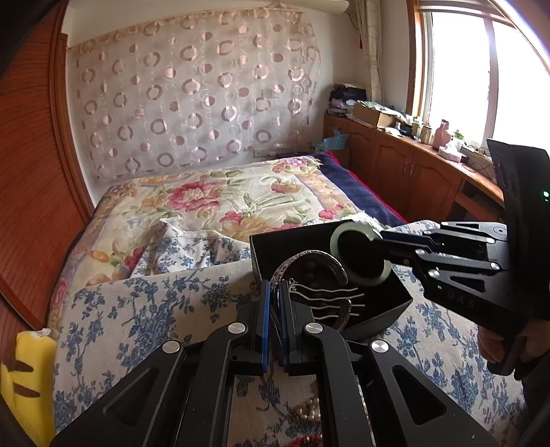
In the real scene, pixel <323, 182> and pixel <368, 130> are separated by 817 mm, point to point.
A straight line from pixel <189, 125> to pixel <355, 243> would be 1874 mm long.
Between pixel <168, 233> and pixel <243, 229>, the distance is 269 mm.
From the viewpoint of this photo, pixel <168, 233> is 655 mm away.
